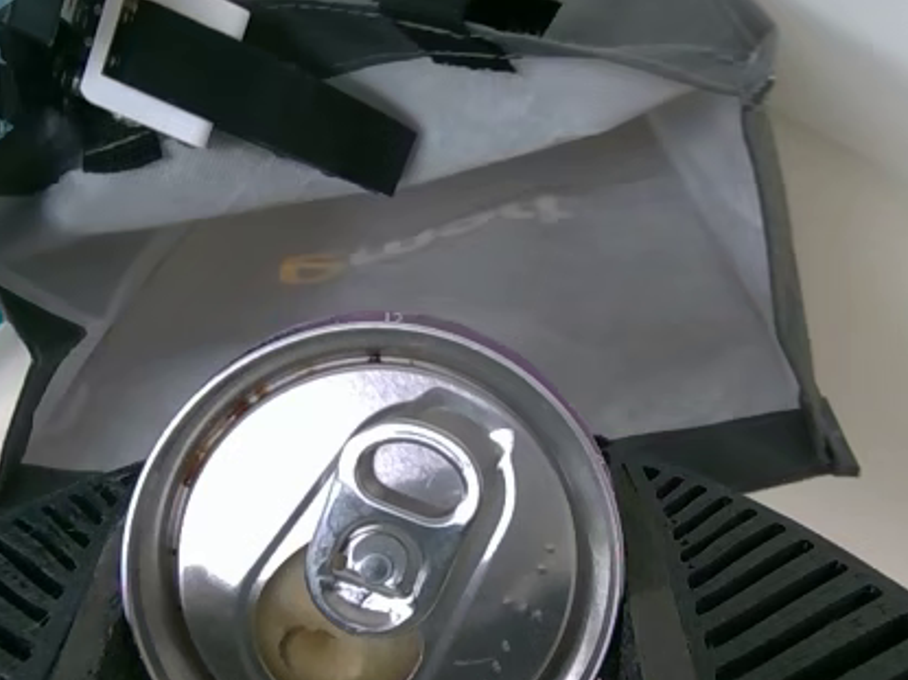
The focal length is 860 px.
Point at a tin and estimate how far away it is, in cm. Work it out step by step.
Location: (373, 543)
Endpoints: (154, 677), (598, 455)
Size in the image = √((598 - 154)² + (677 - 455)²) = 496 px
Physical size ≈ 5.3 cm
Depth = focal length × physical size / size in the image = 860 × 5.3 / 496 = 9.2 cm
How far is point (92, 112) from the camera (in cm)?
26.0
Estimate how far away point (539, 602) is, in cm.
9.4
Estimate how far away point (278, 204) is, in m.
0.289
